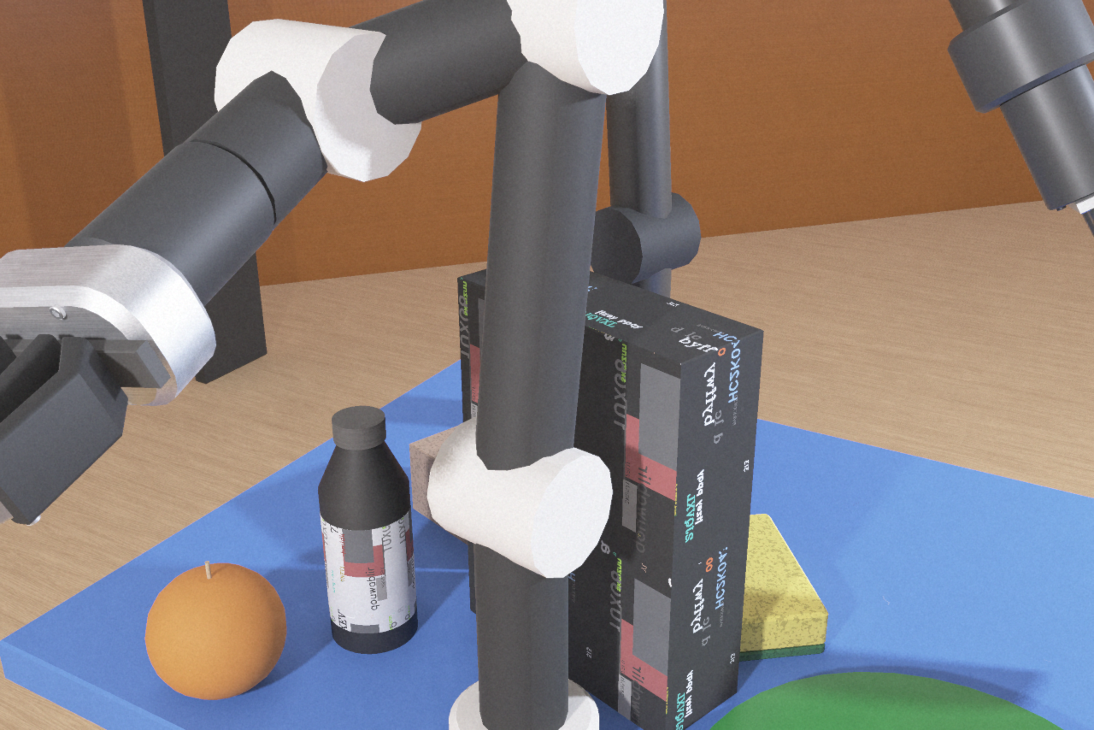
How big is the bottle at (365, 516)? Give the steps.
Actual span ≈ 15.0 cm
Edge pixels: (357, 406), (376, 653)
Span in the image = √((376 - 357)² + (653 - 406)²) = 248 px
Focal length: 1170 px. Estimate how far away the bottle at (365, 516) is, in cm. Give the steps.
Depth = focal length × actual span / span in the image = 1170 × 15.0 / 248 = 70.8 cm
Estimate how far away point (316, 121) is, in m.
0.445
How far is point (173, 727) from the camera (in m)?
0.638
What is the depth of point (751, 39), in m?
3.793
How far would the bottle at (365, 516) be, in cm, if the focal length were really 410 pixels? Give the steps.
Depth = focal length × actual span / span in the image = 410 × 15.0 / 248 = 24.8 cm
